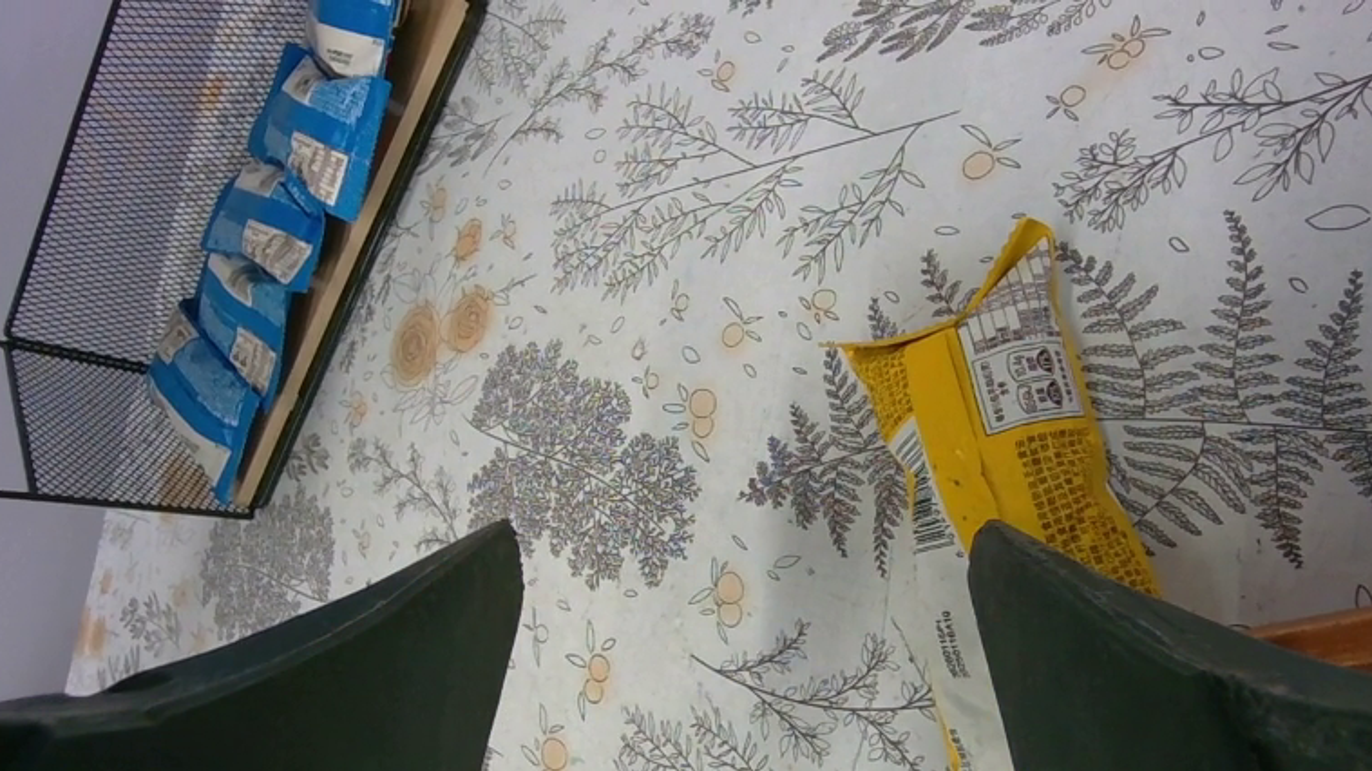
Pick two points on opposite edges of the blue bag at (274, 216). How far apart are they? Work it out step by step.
Physical size ≈ 4.4 cm
Edge pixels: (254, 261), (292, 179)
Size in pixels = √((292 - 254)² + (261 - 179)²) = 90 px
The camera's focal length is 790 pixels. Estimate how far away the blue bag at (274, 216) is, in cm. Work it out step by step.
Depth = focal length · physical size / size in pixels = 790 · 4.4 / 90 = 38.6 cm
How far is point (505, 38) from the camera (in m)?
0.36
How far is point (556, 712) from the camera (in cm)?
27.2
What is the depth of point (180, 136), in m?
0.60
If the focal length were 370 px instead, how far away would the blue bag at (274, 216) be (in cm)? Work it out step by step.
Depth = focal length · physical size / size in pixels = 370 · 4.4 / 90 = 18.1 cm
